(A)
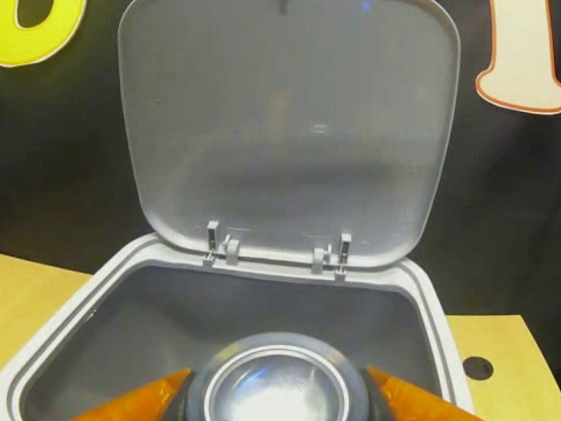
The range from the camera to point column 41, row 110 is 20.7 inches.
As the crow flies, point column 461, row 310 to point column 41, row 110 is 32.2 inches.
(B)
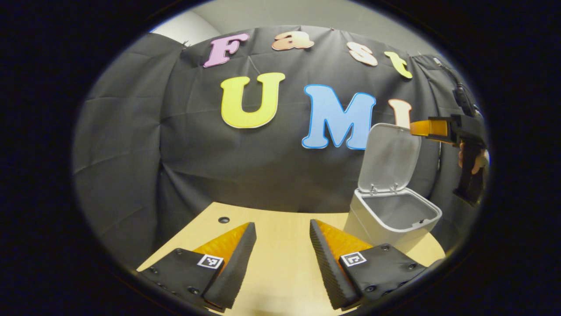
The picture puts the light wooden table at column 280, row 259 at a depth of 14.9 inches.
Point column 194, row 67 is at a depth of 25.5 inches.
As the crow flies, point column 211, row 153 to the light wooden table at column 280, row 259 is 26.0 inches.
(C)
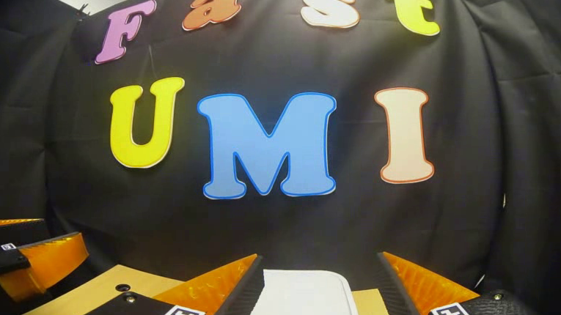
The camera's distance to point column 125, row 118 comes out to 23.7 inches.
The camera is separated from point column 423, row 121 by 22.1 inches.
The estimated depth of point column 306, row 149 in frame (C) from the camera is 22.2 inches.
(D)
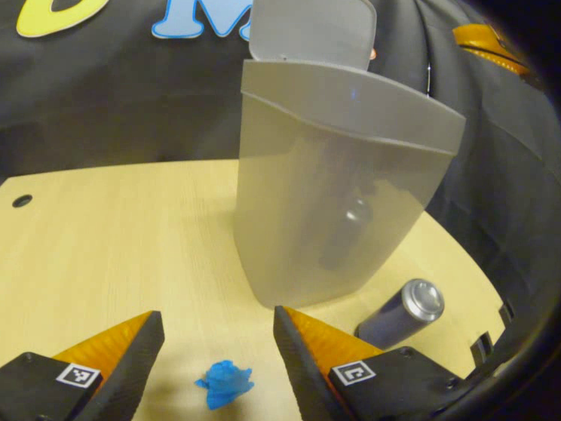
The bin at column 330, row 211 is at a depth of 7.3 inches.
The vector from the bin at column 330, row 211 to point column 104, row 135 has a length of 23.8 inches.
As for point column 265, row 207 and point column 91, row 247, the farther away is point column 91, row 247.
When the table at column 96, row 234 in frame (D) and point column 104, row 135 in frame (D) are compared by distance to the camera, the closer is the table at column 96, row 234 in frame (D).
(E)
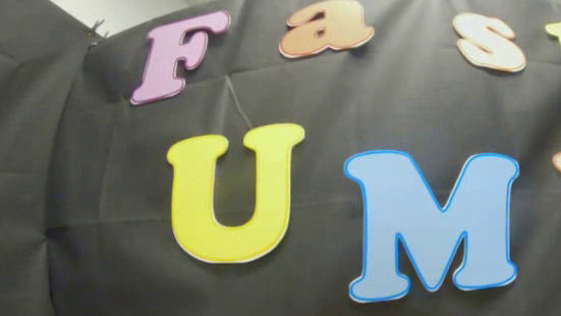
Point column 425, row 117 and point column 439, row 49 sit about 10.3 inches from each other.
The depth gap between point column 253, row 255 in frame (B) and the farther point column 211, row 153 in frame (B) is 12.4 inches.
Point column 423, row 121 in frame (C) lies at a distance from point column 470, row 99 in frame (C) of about 8.1 inches.
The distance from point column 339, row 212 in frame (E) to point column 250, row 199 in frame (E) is 8.2 inches.
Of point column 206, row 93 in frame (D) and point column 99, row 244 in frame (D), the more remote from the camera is point column 206, row 93 in frame (D).
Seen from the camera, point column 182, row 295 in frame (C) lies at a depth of 3.2 inches.
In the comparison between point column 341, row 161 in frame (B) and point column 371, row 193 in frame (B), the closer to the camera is point column 371, row 193 in frame (B).
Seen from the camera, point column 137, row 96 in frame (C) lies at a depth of 23.6 inches.
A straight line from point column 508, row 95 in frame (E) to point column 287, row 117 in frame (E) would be 22.6 inches long.
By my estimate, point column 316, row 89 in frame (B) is 23.5 inches from the camera.
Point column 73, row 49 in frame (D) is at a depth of 11.5 inches.
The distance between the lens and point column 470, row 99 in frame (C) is 20.9 inches.
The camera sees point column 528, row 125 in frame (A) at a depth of 17.2 inches.
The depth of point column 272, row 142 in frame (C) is 22.3 inches.
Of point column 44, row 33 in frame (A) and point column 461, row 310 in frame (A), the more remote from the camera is point column 461, row 310 in frame (A).
